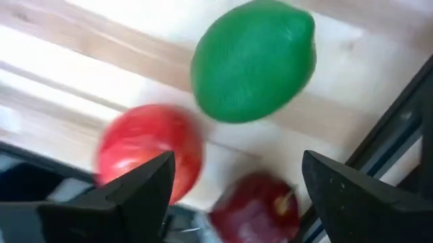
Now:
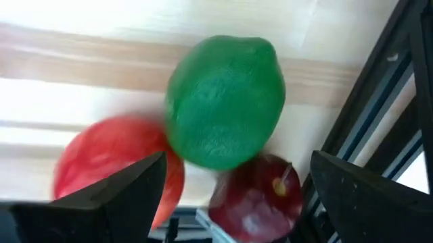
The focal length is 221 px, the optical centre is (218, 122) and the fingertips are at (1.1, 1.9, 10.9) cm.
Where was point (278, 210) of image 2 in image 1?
[275, 225]
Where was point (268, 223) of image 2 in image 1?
[263, 234]
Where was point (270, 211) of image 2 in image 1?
[267, 224]
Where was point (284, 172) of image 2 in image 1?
[286, 194]
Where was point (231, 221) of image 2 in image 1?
[230, 225]
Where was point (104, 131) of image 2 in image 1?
[141, 115]
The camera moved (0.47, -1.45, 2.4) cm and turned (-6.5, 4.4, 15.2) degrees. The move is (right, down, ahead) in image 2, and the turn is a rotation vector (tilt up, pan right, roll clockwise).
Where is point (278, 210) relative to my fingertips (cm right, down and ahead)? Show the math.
Same point in image 1: (275, 225)
Lens distortion: small
Without the rotation = (275, 225) rotated by (6.5, -4.4, -15.2) degrees = (276, 180)
Shift in y = 180 - 210 = -30 px
Pixels from centre = 180 - 122 = 58 px
Depth = (focal length * move down - pixels from centre * move ahead) / shift = (221 * (-1.45) - 58 * 2.4) / (-30) = (-320.45 - 139.2) / (-30) = -459.65 / (-30) = 15.3 cm
Right of the camera = (x - centre x) * depth / focal length = (278 - 218) * 15.3 / 221 = 4.2 cm
Down from the camera = (y - centre y) * depth / focal length = (210 - 122) * 15.3 / 221 = 6.1 cm
Offset = (right, down, depth) - fingertips = (4.2, 6.1, 15.3) - (1.1, 1.9, 10.9) = (3.1, 4.2, 4.4) cm
Would closing now pinch that exact spot? no
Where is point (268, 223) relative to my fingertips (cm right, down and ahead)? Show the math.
Same point in image 1: (263, 234)
Lens distortion: small
Without the rotation = (263, 234) rotated by (6.5, -4.4, -15.2) degrees = (267, 191)
Shift in y = 191 - 223 = -32 px
Pixels from centre = 191 - 122 = 69 px
Depth = (focal length * move down - pixels from centre * move ahead) / shift = (221 * (-1.45) - 69 * 2.4) / (-32) = (-320.45 - 165.6) / (-32) = -486.05 / (-32) = 15.2 cm
Right of the camera = (x - centre x) * depth / focal length = (268 - 218) * 15.2 / 221 = 3.4 cm
Down from the camera = (y - centre y) * depth / focal length = (223 - 122) * 15.2 / 221 = 6.9 cm
Offset = (right, down, depth) - fingertips = (3.4, 6.9, 15.2) - (1.1, 1.9, 10.9) = (2.3, 5.0, 4.3) cm
Would closing now pinch that exact spot? no
